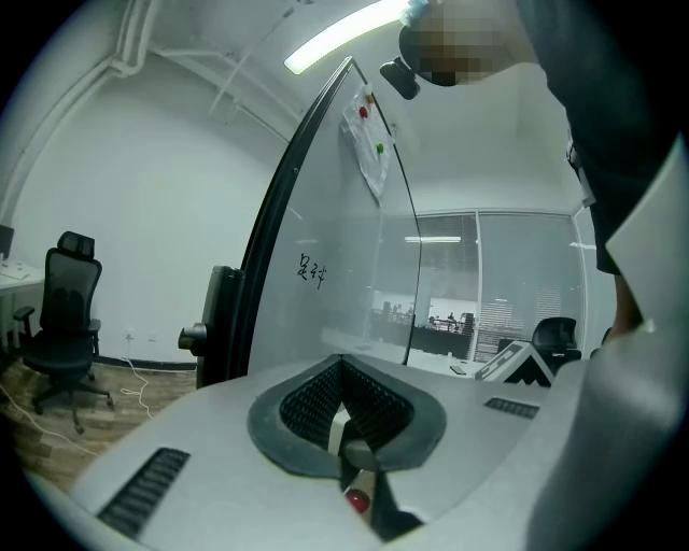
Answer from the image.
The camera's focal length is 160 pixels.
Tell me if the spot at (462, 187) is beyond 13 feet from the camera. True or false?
False
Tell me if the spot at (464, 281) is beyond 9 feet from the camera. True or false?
False
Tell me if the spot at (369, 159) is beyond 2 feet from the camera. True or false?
False
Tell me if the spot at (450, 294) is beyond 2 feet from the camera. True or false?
True
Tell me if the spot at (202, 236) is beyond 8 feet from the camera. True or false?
False
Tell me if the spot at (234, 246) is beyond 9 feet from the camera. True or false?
False
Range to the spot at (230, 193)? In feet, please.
5 feet
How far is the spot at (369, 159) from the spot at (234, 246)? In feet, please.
6 feet
